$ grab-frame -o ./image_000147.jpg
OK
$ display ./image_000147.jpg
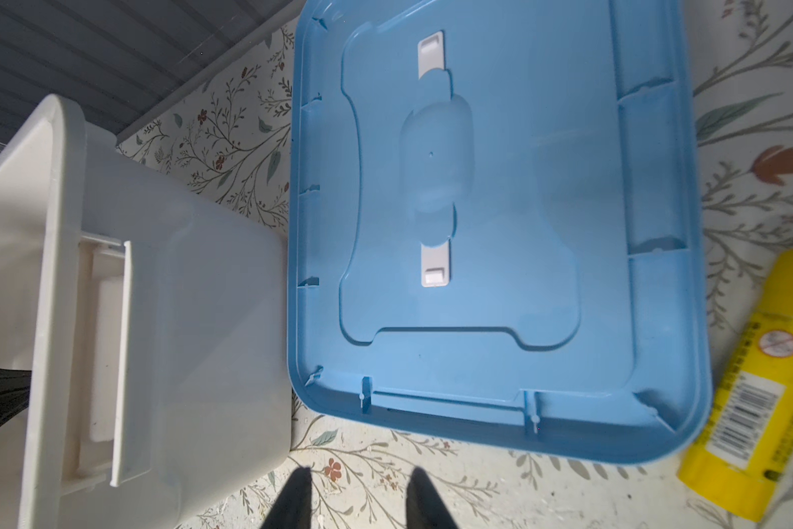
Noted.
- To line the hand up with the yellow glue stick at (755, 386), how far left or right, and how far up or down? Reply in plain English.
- Just 15.2 cm to the right and 0.1 cm up.
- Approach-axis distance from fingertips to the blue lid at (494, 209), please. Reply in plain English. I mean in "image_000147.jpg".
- 14.1 cm more.
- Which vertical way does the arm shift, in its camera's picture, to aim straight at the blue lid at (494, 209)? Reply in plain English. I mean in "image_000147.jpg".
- The gripper should go up.
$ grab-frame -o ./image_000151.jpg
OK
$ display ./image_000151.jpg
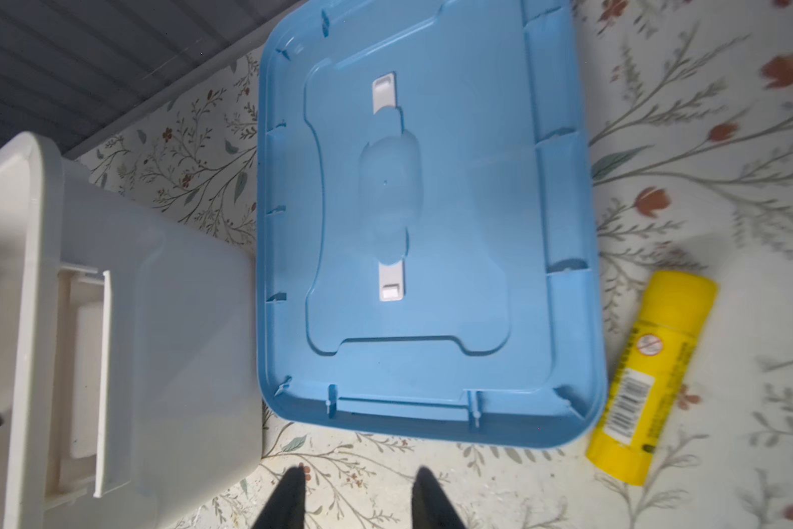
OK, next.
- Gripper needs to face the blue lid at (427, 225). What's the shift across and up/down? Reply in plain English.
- You'd go 5.1 cm to the right and 2.1 cm up.
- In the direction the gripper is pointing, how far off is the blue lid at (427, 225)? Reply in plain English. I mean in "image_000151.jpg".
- 17.1 cm forward.
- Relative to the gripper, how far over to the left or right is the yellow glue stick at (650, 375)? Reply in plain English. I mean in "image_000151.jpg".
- Best guess: 13.9 cm to the right.
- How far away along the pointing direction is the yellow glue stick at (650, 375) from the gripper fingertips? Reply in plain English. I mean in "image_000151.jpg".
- About 6.2 cm.
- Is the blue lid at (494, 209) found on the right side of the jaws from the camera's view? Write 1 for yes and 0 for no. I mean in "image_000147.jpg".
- 1
